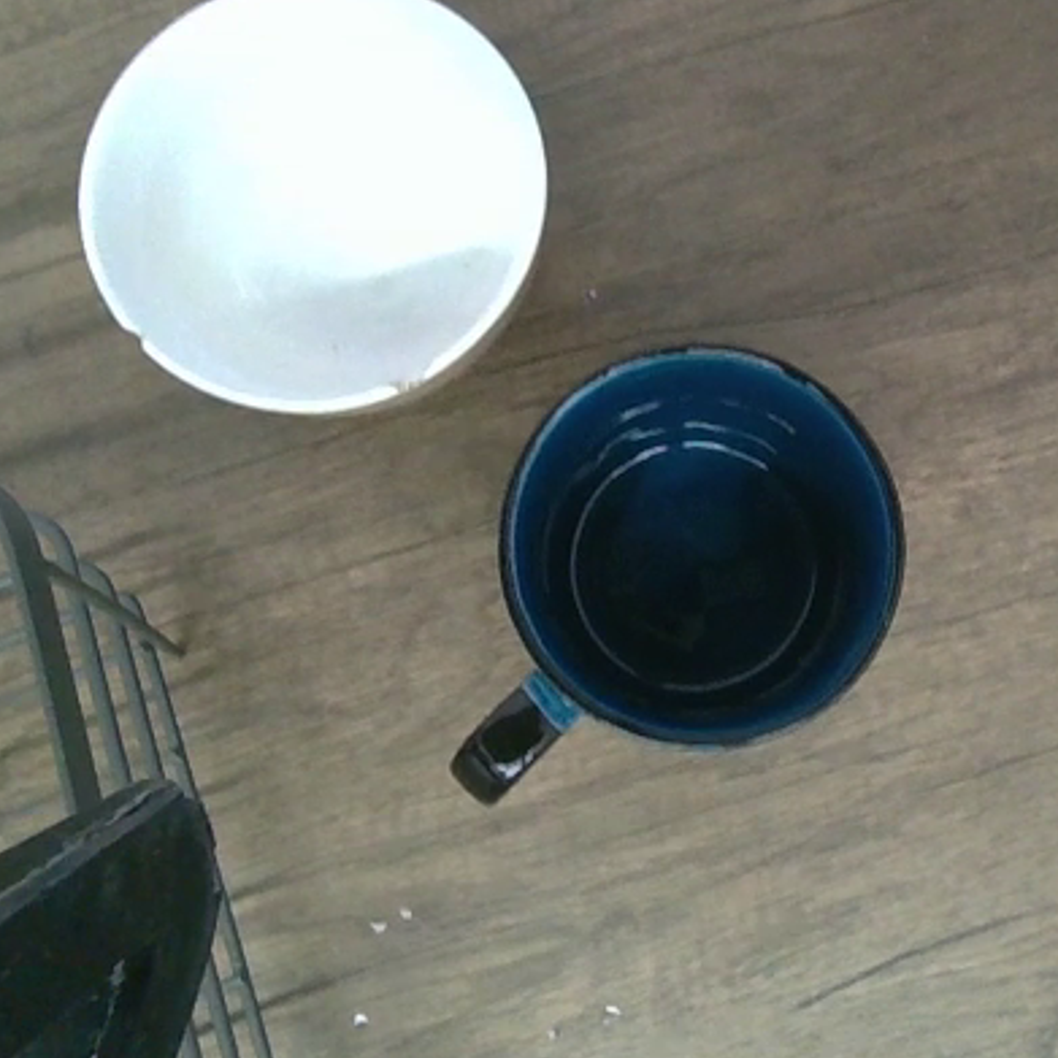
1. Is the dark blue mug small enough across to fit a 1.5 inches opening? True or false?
false
